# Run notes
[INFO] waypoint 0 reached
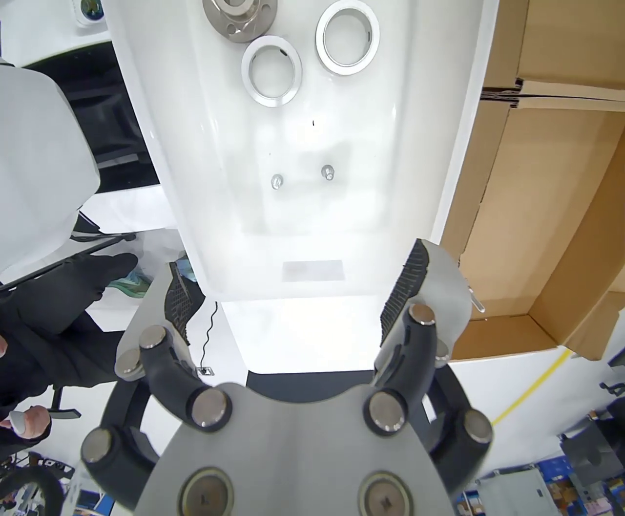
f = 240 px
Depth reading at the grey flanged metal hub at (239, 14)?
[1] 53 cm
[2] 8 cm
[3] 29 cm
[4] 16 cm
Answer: [4]
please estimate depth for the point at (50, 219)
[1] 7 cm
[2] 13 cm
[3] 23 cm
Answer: [3]
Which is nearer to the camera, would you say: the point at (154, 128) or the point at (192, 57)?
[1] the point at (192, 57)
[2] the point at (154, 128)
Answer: [2]
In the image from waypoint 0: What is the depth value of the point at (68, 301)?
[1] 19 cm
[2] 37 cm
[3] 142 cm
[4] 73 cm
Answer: [4]
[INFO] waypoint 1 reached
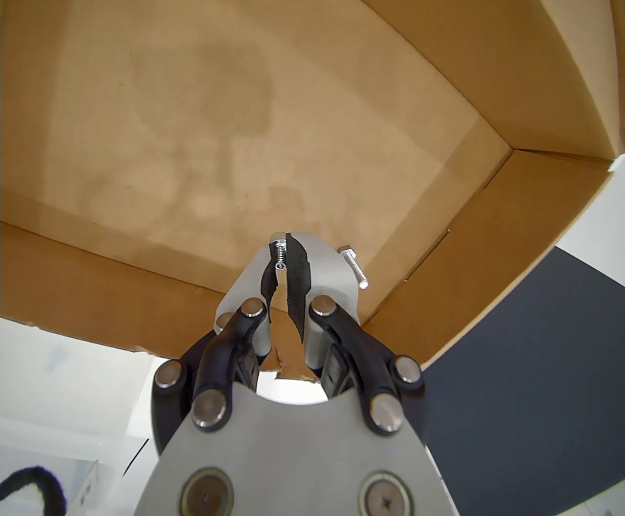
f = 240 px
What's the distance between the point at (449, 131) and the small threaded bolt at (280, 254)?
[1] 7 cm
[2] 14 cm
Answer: [2]
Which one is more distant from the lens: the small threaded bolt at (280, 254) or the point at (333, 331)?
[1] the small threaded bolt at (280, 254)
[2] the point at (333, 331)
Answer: [1]
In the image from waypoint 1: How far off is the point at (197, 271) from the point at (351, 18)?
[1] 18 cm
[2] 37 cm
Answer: [1]
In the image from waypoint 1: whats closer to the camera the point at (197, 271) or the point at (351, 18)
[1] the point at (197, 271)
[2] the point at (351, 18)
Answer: [2]
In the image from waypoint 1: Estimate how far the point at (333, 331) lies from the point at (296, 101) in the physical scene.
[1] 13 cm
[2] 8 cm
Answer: [1]
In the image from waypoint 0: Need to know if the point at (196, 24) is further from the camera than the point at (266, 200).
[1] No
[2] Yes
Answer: [1]
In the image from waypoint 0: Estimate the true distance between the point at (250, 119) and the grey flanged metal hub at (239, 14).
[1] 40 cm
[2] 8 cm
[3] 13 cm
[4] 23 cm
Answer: [2]
